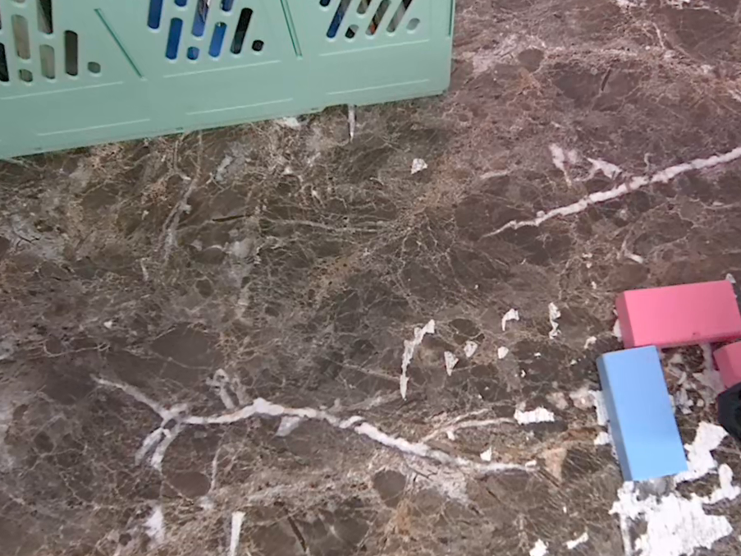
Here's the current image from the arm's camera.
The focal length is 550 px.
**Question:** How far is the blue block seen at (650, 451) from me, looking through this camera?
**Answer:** 10.6 in, roughly.

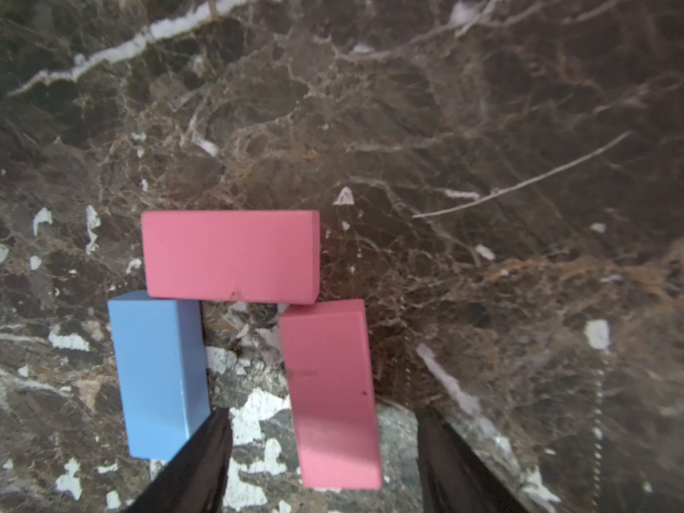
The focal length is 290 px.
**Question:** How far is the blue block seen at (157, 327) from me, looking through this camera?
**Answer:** 4.1 in, roughly.

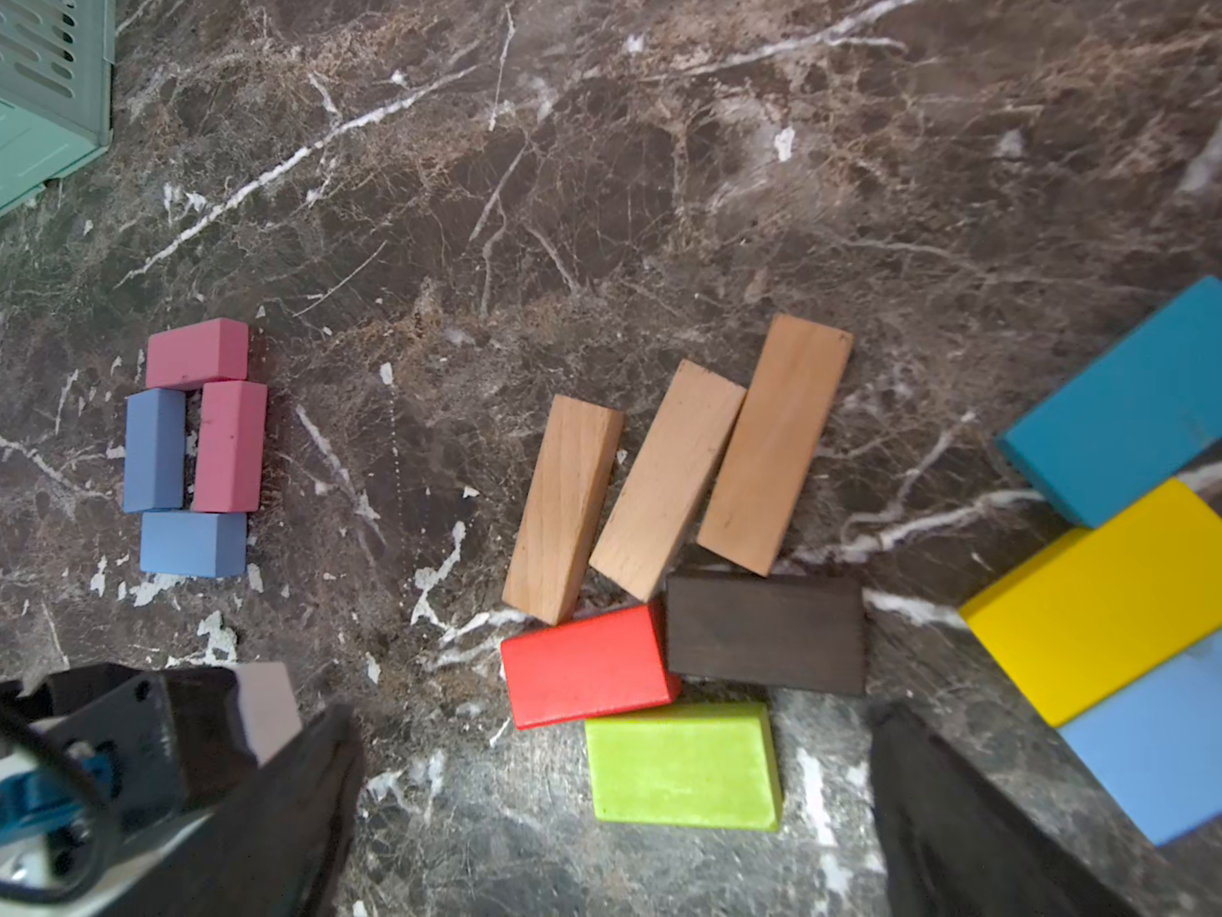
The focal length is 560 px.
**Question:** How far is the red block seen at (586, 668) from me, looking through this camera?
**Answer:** 7.6 in, roughly.

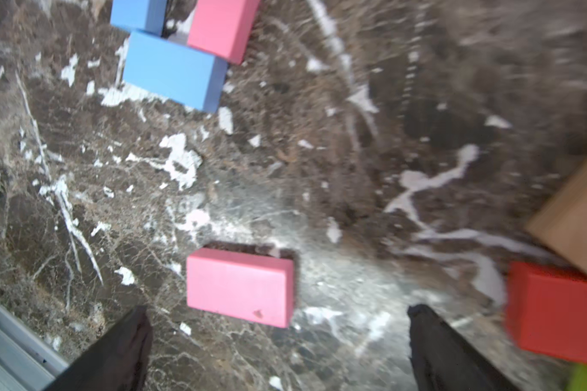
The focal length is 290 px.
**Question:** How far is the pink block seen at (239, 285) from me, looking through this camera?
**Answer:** 6.2 in, roughly.

